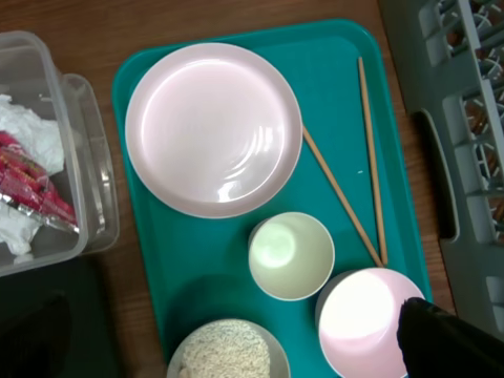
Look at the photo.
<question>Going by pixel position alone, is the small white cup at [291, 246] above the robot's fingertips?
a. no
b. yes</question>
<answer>b. yes</answer>
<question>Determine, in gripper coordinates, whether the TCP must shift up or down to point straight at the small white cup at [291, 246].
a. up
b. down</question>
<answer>b. down</answer>
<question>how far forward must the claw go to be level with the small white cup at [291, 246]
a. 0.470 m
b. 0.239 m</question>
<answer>b. 0.239 m</answer>
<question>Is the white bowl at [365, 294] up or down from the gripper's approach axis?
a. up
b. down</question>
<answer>b. down</answer>
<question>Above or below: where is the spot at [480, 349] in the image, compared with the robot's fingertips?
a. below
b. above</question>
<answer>a. below</answer>
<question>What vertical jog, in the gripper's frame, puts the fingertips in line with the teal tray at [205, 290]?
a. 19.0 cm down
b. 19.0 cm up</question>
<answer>a. 19.0 cm down</answer>
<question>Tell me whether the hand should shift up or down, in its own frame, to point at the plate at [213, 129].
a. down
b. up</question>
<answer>a. down</answer>
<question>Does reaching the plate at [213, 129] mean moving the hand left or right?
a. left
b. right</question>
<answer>a. left</answer>
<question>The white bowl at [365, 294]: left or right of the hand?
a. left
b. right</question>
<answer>b. right</answer>
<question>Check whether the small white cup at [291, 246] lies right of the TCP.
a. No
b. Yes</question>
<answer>b. Yes</answer>
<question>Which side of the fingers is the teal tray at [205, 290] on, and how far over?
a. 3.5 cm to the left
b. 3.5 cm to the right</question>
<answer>a. 3.5 cm to the left</answer>
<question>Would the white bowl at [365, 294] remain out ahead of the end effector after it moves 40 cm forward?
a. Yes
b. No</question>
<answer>b. No</answer>
